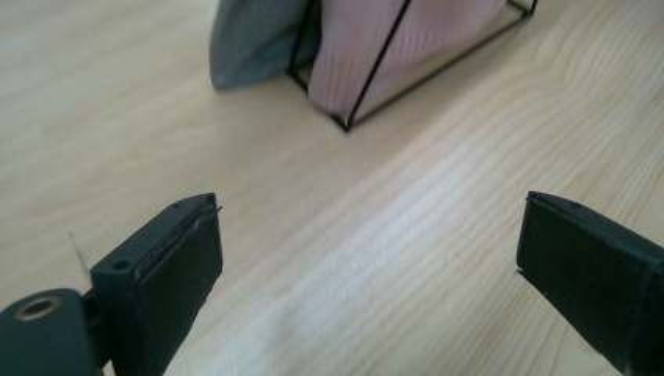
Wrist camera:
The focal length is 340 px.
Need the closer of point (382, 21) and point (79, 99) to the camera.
point (382, 21)
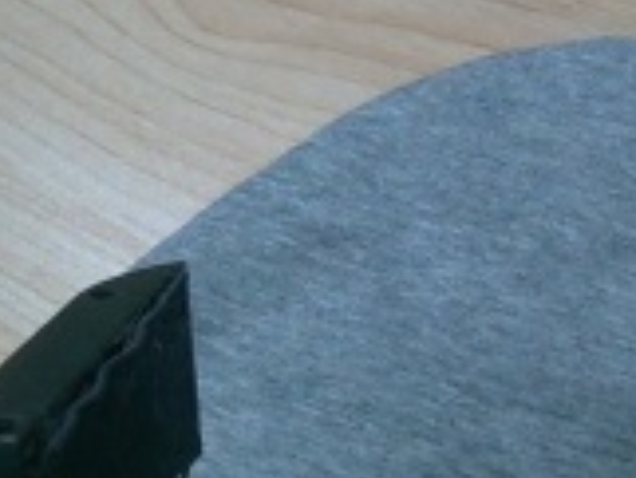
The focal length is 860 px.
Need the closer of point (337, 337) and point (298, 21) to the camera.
point (337, 337)
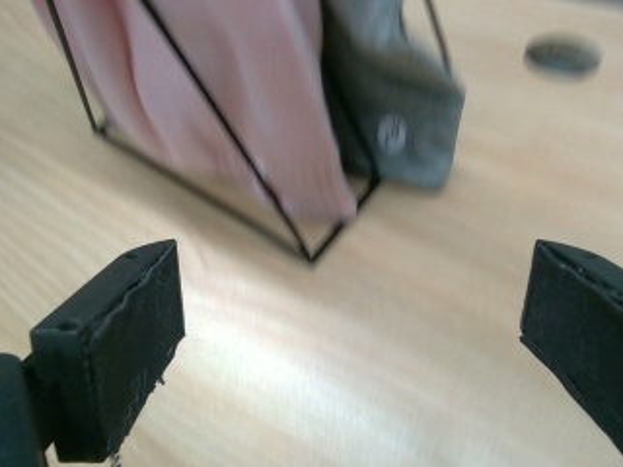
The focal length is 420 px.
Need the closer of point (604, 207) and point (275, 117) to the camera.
point (275, 117)
